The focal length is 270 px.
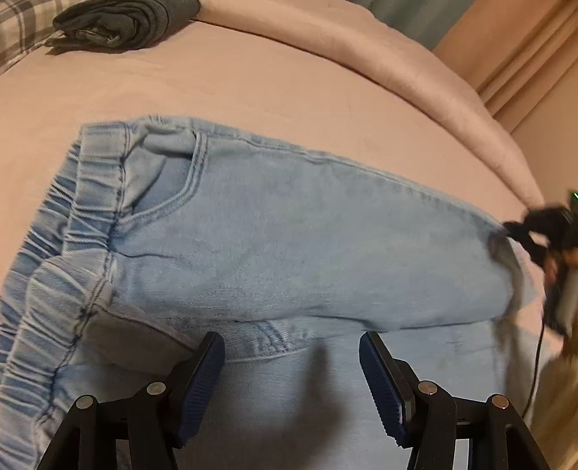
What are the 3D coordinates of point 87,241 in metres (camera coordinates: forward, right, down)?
(0.117, -0.112, 0.000)

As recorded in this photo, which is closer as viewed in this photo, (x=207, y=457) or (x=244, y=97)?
(x=207, y=457)

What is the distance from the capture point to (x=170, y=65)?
285 millimetres

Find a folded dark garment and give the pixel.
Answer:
[132,17]

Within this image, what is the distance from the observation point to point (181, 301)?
0.130 metres

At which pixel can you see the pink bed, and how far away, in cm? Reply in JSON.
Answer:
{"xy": [252, 84], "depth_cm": 31.9}

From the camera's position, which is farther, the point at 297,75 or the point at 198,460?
the point at 297,75

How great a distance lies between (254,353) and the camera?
0.484 feet

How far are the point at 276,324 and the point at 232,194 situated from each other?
0.082 m

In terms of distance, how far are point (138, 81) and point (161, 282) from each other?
10.65 inches

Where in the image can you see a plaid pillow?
(8, 36)

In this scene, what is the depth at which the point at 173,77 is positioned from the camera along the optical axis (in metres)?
0.271

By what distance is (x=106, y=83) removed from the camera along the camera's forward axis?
0.746 ft

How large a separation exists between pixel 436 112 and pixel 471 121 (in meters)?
0.128

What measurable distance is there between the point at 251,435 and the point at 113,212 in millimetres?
149

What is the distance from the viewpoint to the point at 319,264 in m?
0.154

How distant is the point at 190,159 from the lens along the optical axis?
13.9cm

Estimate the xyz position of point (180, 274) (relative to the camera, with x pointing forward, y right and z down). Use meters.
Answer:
(0.130, -0.057, 0.020)

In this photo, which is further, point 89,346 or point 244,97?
point 244,97

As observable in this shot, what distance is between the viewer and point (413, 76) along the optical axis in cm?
49.7
